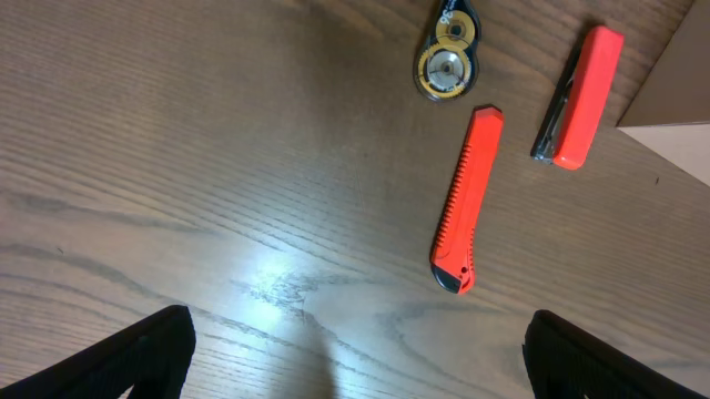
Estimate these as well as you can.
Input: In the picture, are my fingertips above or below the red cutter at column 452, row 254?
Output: Below
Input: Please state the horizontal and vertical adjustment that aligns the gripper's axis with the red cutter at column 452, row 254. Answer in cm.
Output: Right 7.5 cm, down 9.0 cm
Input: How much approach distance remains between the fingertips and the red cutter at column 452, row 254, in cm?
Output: 16.5 cm
